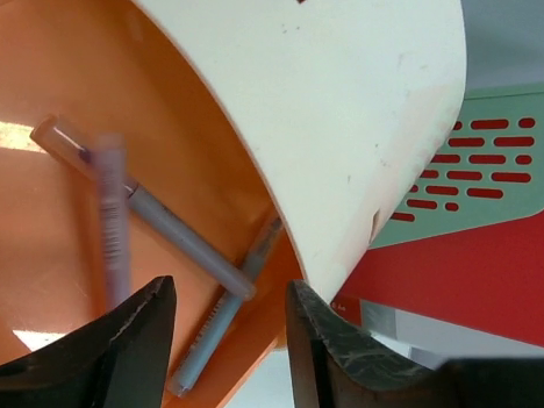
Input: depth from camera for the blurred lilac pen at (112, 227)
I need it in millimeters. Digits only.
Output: 174
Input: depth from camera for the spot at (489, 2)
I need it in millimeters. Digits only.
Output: 464
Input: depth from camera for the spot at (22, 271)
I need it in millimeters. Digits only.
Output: 161
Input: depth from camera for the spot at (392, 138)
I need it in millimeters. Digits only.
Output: 209
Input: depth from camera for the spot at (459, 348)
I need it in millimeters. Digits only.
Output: 421
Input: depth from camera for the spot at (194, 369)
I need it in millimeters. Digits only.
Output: 214
